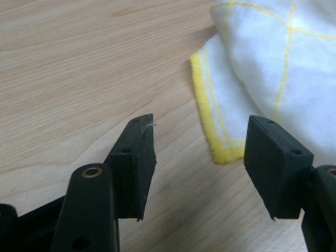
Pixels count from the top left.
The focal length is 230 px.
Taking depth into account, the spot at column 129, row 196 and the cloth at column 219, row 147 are 7.0 cm apart.
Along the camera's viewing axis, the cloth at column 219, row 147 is 13.0 cm out.
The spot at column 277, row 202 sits 7.3 cm from the camera.
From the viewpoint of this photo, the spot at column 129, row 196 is 7.5 cm away.
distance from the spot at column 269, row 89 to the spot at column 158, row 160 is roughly 7.4 cm
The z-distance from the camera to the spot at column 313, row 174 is 6.7 cm.
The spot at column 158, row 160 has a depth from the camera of 12.8 cm.
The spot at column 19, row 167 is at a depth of 12.7 cm.
